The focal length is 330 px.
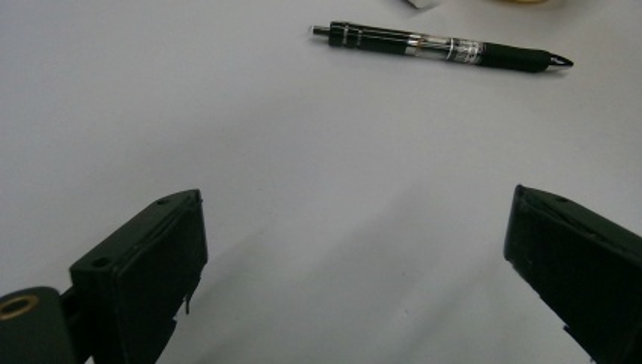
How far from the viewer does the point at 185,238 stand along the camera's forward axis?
7.6 cm

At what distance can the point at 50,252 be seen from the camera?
0.373ft

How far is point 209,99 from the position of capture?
0.514ft

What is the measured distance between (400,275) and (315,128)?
7.5 cm

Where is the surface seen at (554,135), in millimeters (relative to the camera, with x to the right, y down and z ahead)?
(118, -23, 164)

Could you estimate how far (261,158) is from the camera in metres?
0.14

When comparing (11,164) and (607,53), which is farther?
(607,53)

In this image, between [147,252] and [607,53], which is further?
[607,53]

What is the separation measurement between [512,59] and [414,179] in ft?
0.34

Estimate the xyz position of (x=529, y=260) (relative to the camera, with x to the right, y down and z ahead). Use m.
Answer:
(0.050, 0.019, 0.079)

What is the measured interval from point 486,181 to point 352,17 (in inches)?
5.00

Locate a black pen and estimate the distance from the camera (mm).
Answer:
[442,47], 182 mm

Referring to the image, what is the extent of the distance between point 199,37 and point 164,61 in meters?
0.03

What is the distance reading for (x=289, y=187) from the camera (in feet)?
0.45

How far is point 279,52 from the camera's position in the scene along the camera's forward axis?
178 mm

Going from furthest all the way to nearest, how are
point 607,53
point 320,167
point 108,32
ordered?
point 607,53, point 108,32, point 320,167

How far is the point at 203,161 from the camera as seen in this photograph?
0.455 feet

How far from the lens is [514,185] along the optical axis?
146 mm
